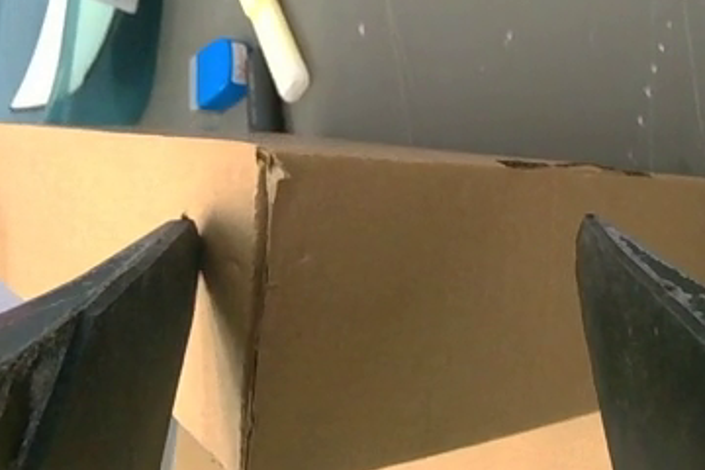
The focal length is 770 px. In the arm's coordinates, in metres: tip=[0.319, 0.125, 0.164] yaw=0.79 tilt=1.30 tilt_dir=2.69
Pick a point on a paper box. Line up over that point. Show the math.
Paper box: at (386, 320)
Spot straight below the gripper: (392, 236)
Error right in the picture ≈ -0.002 m
Error up in the picture ≈ -0.016 m
Picture right, in the arm's axes = (cos(yaw), sin(yaw)) = (cos(0.79), sin(0.79)) = (0.704, 0.710)
Picture up, in the arm's axes = (-sin(yaw), cos(yaw)) = (-0.710, 0.704)
Move = error right × picture right + error up × picture up = -0.002 × (0.704, 0.710) + (-0.016) × (-0.710, 0.704) = (0.010, -0.013) m
Target = tip + move = (0.319, 0.125) + (0.010, -0.013) = (0.329, 0.112) m
Distance to move = √(0.010² + (-0.013)²) = 0.016 m
Lined up before the move (within 0.02 m)? 0.016 < 0.02, so yes
